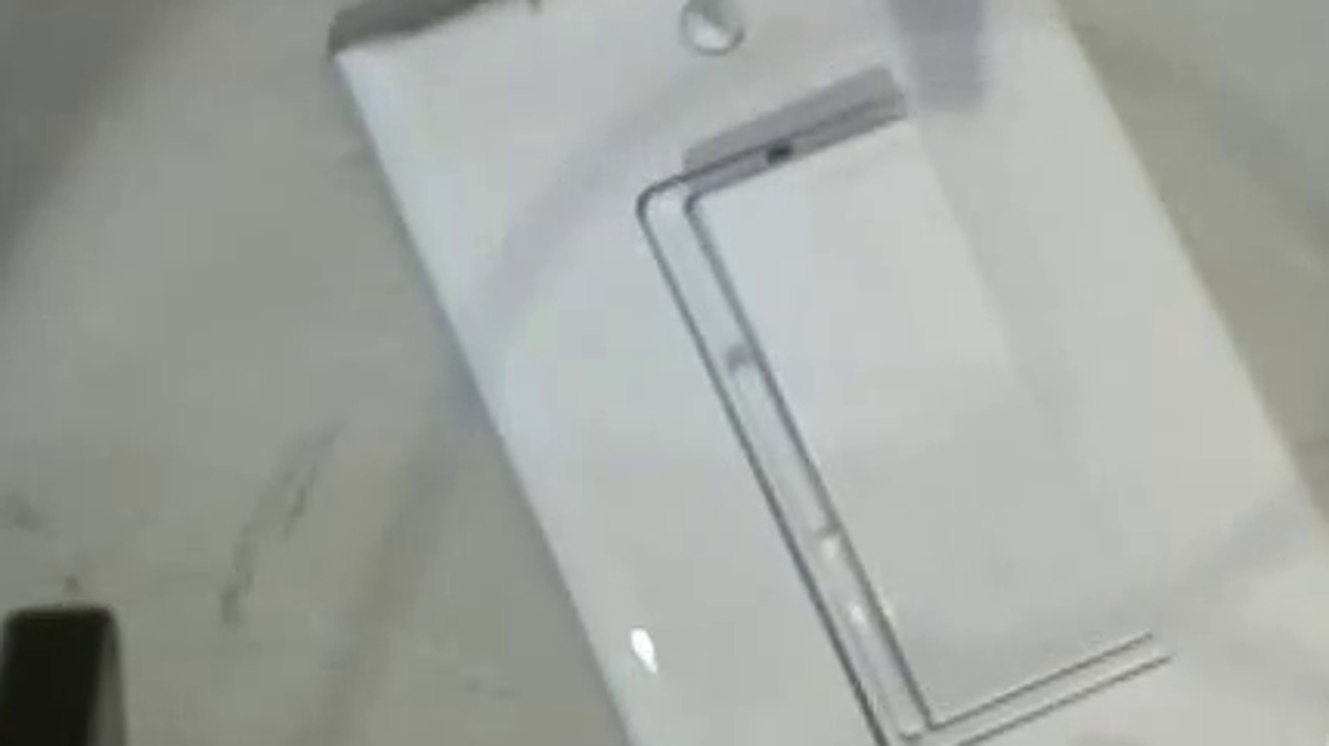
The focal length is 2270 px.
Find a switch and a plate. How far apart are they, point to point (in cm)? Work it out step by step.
Switch: pixel (868, 465), depth ≈ 23.2 cm
Plate: pixel (590, 329), depth ≈ 23.4 cm
Difference across the image ≈ 3.1 cm
Depth difference = 23.4 - 23.2 = 0.2 cm
Straight-line distance = √(difference across the image² + depth difference²) = √(3.1² + 0.2²) = 3.1 cm
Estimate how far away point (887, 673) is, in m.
0.229
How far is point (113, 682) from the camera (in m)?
0.146
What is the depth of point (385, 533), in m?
0.234
